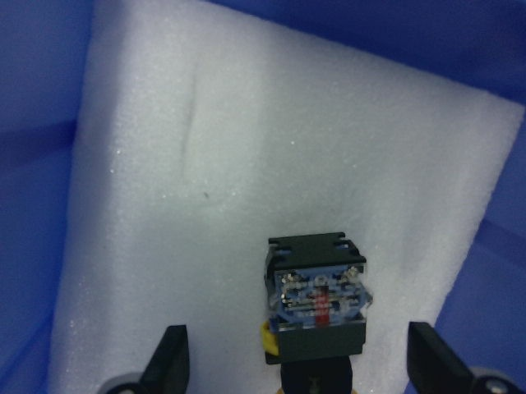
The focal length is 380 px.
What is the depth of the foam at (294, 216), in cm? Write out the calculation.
True span ≈ 19.2 cm
Edge pixels: (70, 191), (471, 237)
Span in the image = √((471 - 70)² + (237 - 191)²) = 404 px
Distance = focal length × true span / span in the image = 380 × 19.2 / 404 = 18.1 cm
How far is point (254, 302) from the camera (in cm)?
18.7
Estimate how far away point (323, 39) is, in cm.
16.0
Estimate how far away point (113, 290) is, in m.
0.175
